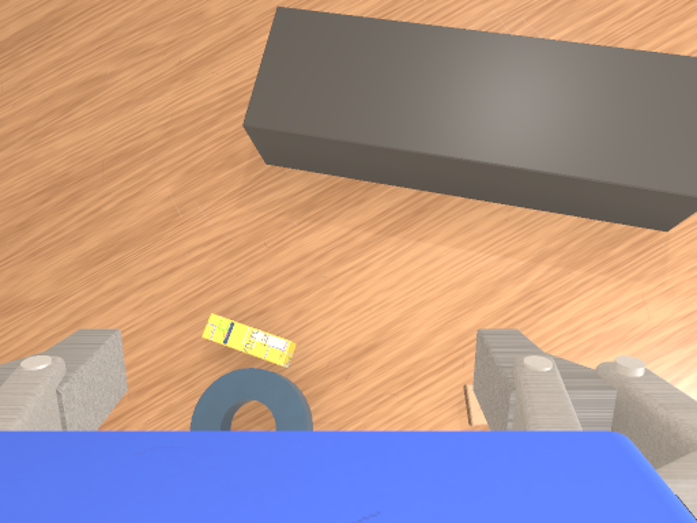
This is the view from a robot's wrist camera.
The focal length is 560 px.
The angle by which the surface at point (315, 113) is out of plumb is 90°.
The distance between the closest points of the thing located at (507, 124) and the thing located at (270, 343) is 10.6 cm.
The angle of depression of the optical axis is 74°.
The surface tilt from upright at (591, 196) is 0°.
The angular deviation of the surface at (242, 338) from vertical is 90°.
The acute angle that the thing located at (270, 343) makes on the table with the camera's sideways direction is 19°.
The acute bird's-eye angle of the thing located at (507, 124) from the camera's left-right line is 13°.
